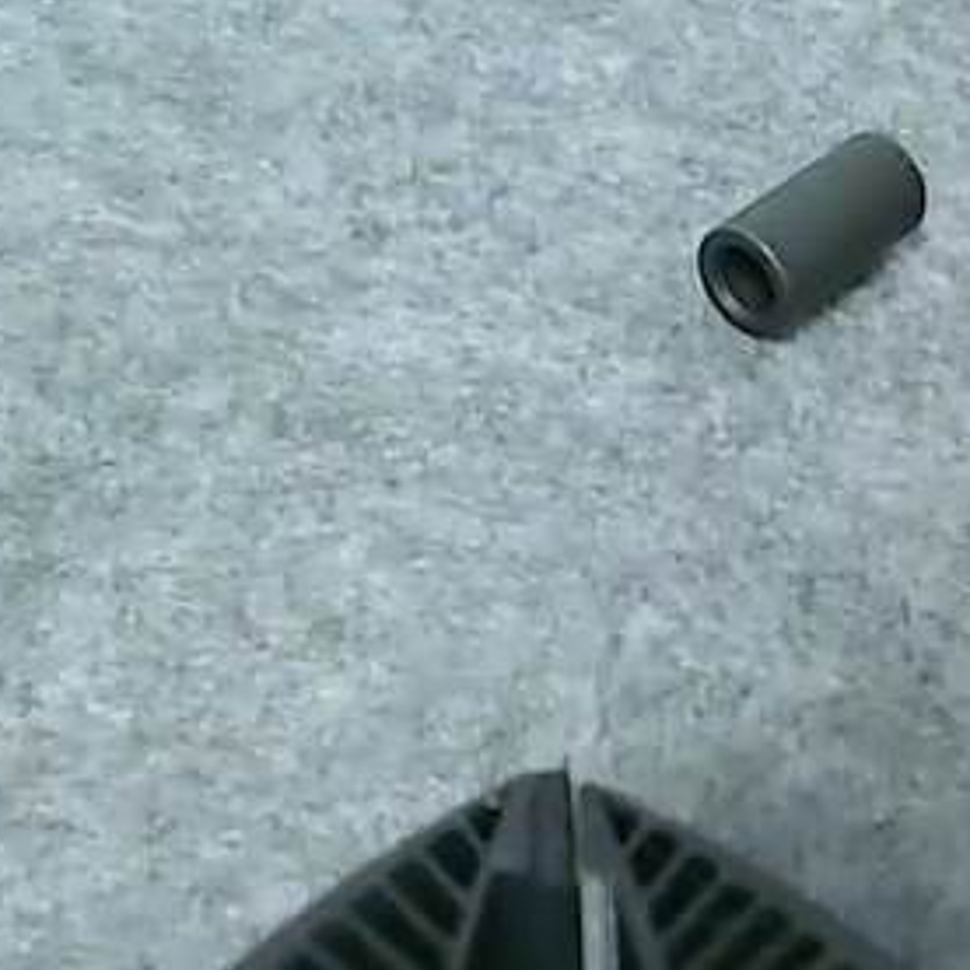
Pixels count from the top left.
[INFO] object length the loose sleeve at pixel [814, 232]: 3 centimeters
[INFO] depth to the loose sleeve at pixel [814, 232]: 19 centimeters
